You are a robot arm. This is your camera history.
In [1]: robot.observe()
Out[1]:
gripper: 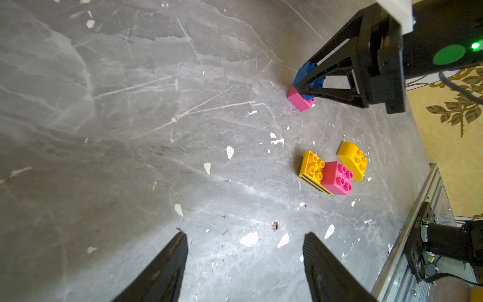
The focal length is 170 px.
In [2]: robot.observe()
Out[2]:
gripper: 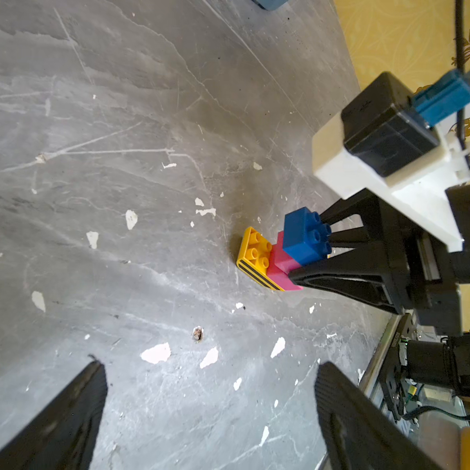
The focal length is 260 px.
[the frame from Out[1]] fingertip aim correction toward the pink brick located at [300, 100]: 8 cm right, 4 cm up
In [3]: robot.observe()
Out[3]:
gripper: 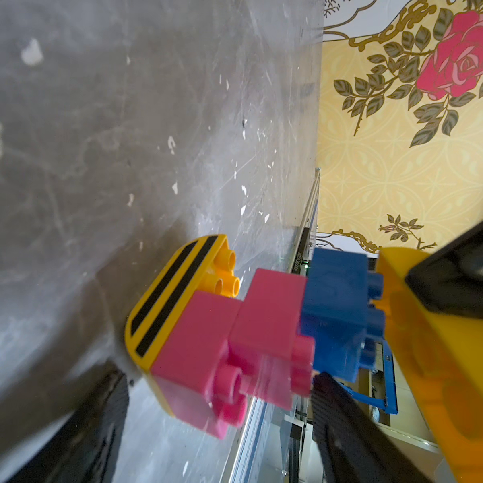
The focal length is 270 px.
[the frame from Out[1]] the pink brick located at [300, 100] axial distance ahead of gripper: 17 cm
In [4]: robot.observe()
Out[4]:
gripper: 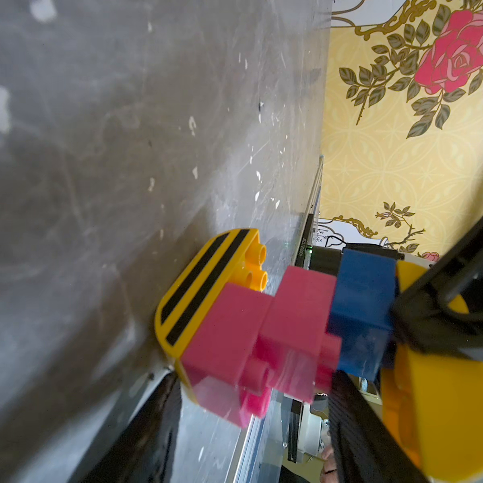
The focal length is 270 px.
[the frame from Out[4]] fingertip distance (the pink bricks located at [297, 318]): 3 cm
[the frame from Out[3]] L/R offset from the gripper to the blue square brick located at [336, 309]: 4 cm right
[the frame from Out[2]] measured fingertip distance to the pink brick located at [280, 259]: 14 cm
